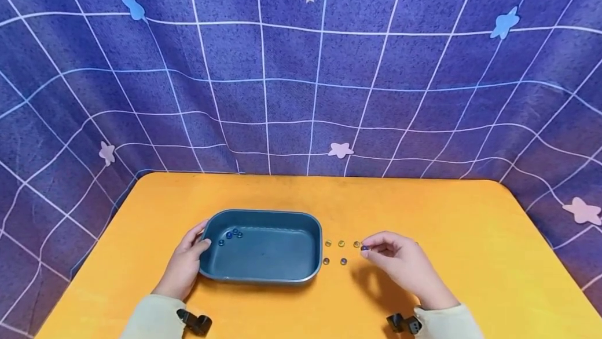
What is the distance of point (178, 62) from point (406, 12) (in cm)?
40.0

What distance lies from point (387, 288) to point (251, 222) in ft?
1.045

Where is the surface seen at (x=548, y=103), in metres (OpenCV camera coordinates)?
(0.507, -0.150, 0.579)

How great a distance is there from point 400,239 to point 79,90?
27.85 inches

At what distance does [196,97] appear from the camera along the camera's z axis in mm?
572

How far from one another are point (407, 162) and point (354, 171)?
13.7 centimetres

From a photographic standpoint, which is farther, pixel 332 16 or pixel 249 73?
pixel 249 73

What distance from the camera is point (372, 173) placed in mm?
759

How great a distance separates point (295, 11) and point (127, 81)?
1.234 feet

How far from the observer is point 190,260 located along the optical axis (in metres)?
0.499

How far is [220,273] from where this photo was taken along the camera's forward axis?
55.7 centimetres

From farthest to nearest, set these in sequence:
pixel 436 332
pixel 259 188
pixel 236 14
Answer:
pixel 259 188
pixel 236 14
pixel 436 332

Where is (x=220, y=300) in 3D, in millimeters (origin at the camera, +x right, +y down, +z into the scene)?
(-152, 276, 526)

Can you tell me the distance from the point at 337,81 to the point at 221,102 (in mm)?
238

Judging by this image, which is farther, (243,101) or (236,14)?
(243,101)

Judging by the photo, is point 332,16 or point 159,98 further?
point 159,98

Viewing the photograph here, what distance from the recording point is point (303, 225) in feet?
2.061

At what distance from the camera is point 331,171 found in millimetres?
762

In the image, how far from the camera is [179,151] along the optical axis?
0.713 m

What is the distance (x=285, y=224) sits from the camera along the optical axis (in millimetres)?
630

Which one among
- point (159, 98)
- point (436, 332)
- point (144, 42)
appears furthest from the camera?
point (159, 98)

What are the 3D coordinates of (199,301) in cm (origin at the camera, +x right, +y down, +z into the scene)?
(-19.2, 27.7, 52.5)

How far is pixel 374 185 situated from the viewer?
0.752 meters
